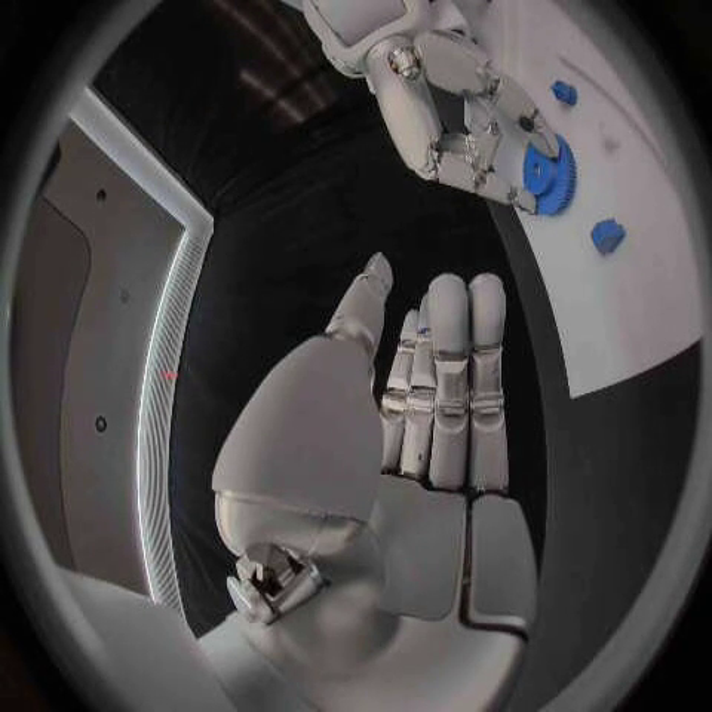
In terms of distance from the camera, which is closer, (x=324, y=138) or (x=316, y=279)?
(x=316, y=279)

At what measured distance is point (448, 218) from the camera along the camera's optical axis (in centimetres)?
66.5

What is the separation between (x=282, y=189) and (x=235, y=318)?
783mm

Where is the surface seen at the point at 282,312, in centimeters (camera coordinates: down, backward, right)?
(-14.6, -80.7, -32.9)

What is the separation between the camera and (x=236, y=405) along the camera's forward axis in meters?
0.758

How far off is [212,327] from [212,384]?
29.1cm

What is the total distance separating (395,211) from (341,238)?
0.246 m

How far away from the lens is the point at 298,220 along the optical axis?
95.6 cm

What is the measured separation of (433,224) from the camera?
26.98 inches

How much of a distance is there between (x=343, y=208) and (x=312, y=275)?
323 mm

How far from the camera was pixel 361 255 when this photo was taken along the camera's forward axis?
29.71 inches

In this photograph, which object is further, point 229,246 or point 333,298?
point 229,246

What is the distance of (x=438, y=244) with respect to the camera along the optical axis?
2.142 ft

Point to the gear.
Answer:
(546, 177)

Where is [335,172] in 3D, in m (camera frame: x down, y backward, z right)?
(-0.846, -0.985, -0.143)

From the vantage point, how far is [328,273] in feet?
2.573

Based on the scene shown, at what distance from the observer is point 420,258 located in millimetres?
657

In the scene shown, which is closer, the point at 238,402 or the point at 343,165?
the point at 238,402
